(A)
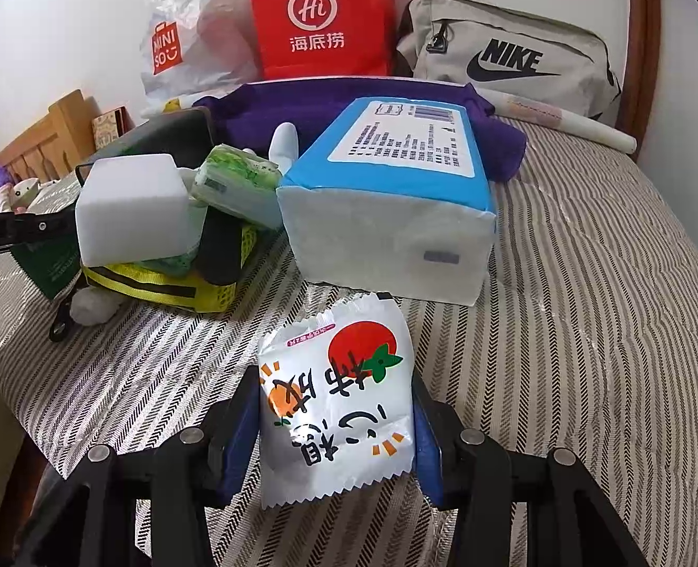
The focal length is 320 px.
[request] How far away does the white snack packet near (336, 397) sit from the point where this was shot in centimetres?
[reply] 9.8 cm.
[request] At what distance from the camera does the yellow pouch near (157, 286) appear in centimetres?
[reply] 13.8 cm.
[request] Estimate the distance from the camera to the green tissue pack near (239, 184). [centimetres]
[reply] 15.1 cm.
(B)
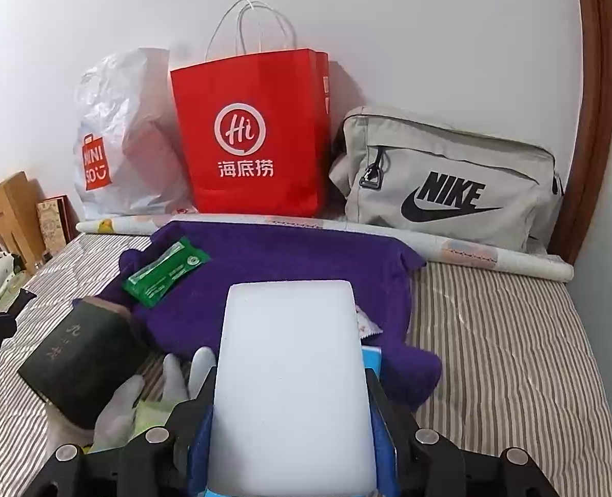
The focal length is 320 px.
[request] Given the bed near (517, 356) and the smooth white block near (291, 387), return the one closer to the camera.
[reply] The smooth white block.
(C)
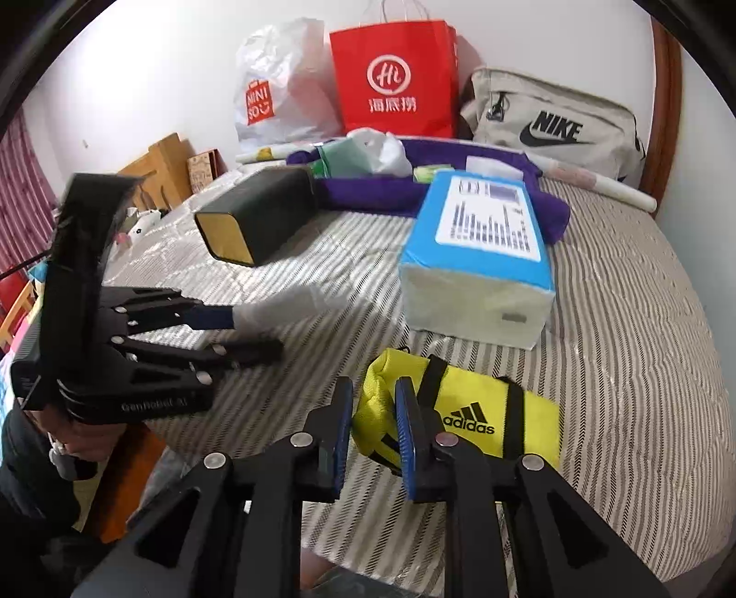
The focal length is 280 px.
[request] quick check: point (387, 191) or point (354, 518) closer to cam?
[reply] Point (354, 518).
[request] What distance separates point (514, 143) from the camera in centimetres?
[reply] 37.8 cm.
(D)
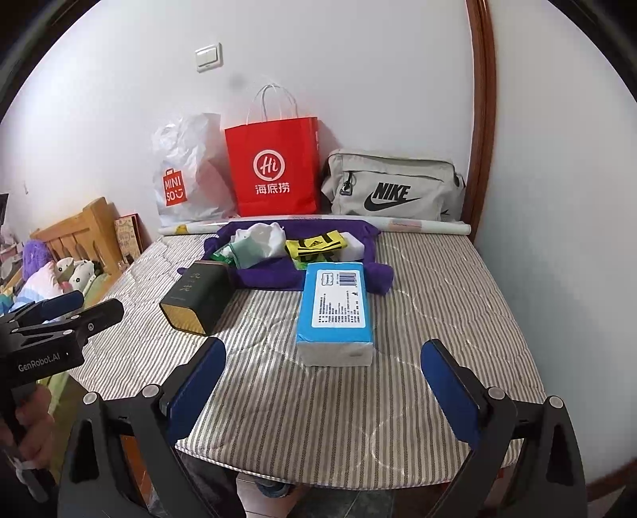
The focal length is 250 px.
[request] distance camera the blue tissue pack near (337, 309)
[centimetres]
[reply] 30.6 cm.
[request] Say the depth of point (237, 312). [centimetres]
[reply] 39.1 cm.
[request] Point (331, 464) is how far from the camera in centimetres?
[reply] 20.2 cm.
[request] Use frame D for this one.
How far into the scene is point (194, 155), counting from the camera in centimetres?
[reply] 53.2 cm.
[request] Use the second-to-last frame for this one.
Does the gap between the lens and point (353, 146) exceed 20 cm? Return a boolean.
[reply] True
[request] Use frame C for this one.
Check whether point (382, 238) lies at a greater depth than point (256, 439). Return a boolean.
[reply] True
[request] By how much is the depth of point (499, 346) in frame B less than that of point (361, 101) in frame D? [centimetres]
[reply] 27.4 cm.
